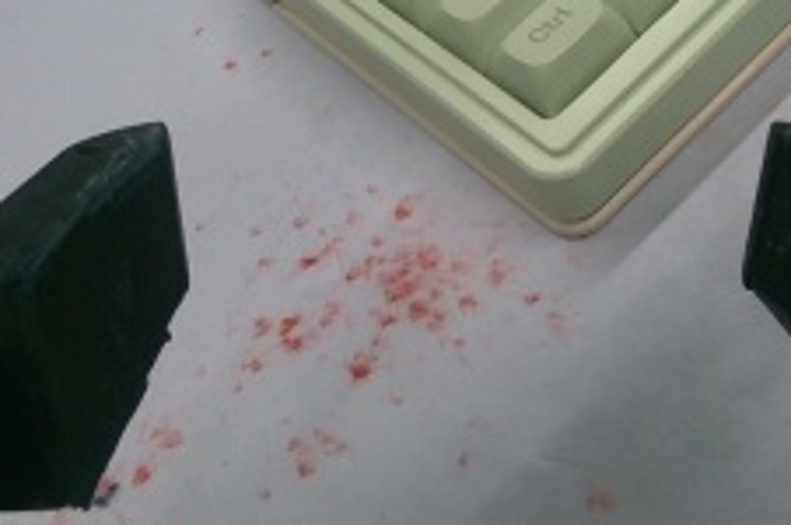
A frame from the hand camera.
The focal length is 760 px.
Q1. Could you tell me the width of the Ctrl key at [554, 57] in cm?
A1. 2.2 cm

